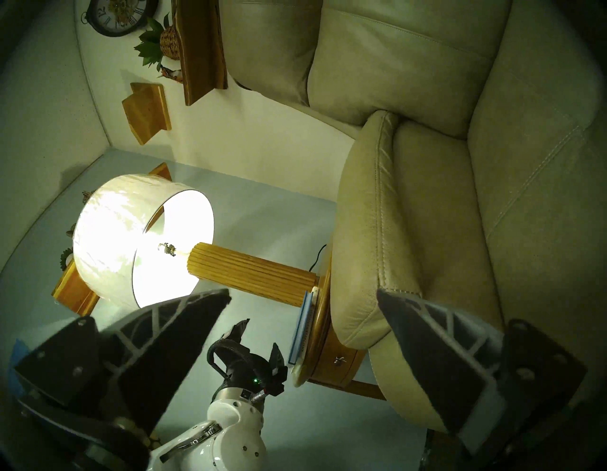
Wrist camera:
Relative to the camera, the spot at pixel (359, 85) sits at a depth of 18 inches.
Measured in 3D, the distance from the spot at pixel (149, 154) to the spot at pixel (359, 85) is 70 inches.
Seen from the camera, the spot at pixel (450, 289) lies at a depth of 8 inches.
The depth of the spot at pixel (149, 154) minus the depth of the spot at pixel (297, 382) comes out to 43 inches.
